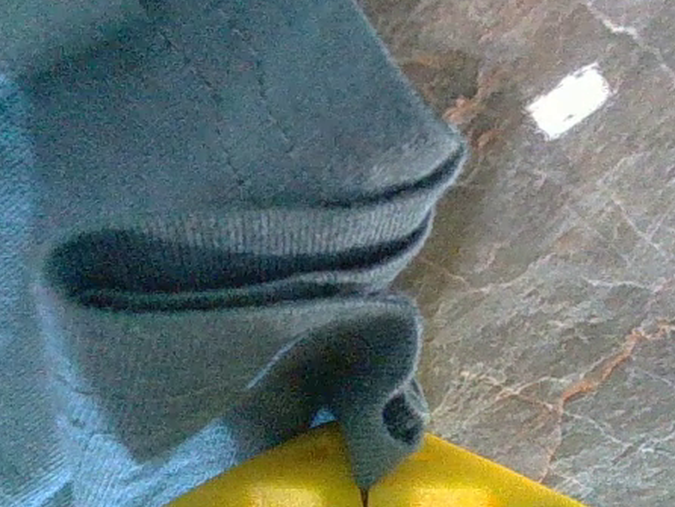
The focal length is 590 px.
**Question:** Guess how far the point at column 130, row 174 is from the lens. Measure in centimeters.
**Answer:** About 6.7 centimeters.

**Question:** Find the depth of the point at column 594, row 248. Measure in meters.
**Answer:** I'd say 0.079 meters.

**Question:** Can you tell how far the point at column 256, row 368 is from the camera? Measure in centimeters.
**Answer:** 7.6 centimeters or so.

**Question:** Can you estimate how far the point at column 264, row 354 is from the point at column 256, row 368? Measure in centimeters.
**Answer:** Estimated: 0.3 centimeters.

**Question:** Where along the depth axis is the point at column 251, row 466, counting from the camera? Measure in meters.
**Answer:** Approximately 0.077 meters.

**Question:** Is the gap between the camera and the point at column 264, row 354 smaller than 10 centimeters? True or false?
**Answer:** true

